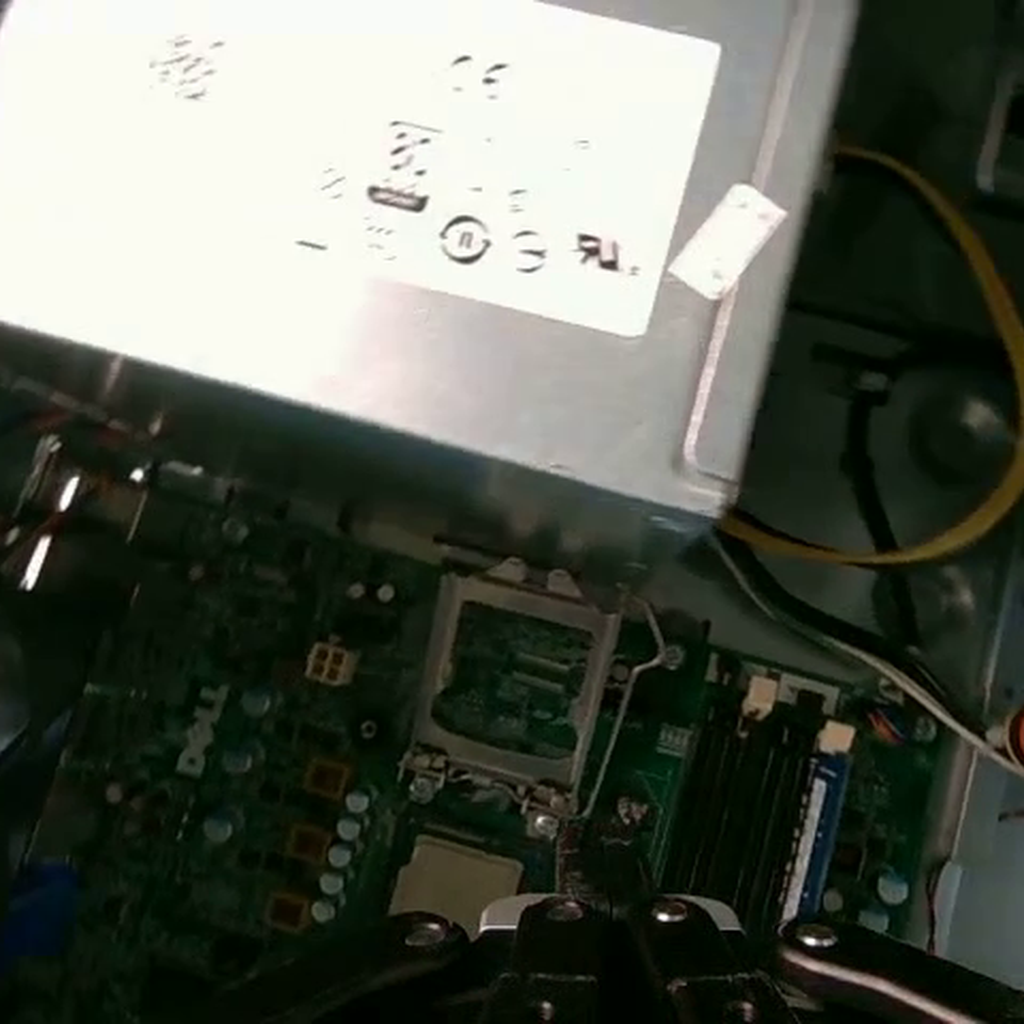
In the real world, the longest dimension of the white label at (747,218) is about 0.015m.
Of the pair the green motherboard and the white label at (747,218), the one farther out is the green motherboard.
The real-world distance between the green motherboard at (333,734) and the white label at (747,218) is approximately 0.186m.
